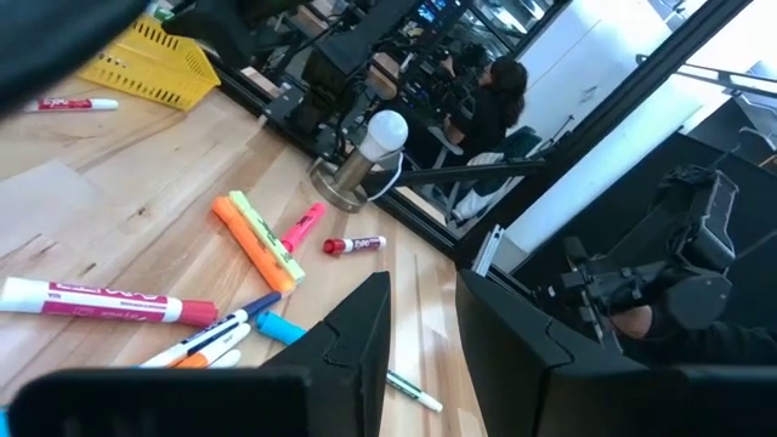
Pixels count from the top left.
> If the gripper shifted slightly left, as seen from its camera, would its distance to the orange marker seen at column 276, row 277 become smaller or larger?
smaller
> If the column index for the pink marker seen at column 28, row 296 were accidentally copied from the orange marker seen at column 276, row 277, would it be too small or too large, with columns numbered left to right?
too large
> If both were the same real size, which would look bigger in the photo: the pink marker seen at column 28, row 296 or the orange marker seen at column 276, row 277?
the pink marker
